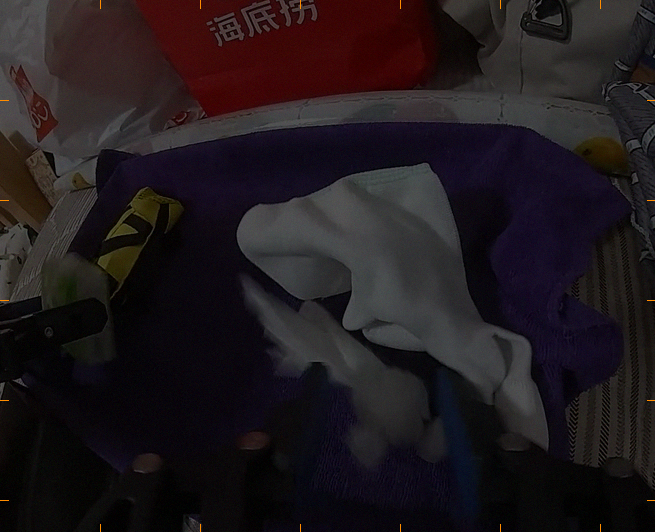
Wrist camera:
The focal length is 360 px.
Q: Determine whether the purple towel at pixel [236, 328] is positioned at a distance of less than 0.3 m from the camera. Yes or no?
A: yes
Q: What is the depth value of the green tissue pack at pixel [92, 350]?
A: The green tissue pack at pixel [92, 350] sits 0.174 m from the camera.
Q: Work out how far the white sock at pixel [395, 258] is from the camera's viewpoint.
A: Measured from the camera, the white sock at pixel [395, 258] is 0.113 m away.
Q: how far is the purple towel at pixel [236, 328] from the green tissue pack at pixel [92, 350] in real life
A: The distance separating the green tissue pack at pixel [92, 350] and the purple towel at pixel [236, 328] is roughly 0.092 m.
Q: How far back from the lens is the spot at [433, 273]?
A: The distance from the camera to the spot at [433, 273] is 0.116 m.
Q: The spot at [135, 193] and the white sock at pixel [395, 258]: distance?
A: The distance separating the spot at [135, 193] and the white sock at pixel [395, 258] is roughly 0.252 m.
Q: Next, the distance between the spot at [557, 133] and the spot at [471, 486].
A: The straight-line distance between the spot at [557, 133] and the spot at [471, 486] is 0.180 m.
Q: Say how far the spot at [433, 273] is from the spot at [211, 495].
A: A string stretched from the spot at [433, 273] to the spot at [211, 495] would measure 0.092 m.
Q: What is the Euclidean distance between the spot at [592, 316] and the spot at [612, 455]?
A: The distance of the spot at [592, 316] from the spot at [612, 455] is about 0.073 m.
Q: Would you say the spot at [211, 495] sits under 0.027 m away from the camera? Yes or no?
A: no
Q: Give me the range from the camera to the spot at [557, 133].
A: In camera coordinates, the spot at [557, 133] has a depth of 0.157 m.
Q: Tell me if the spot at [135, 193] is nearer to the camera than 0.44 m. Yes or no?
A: yes
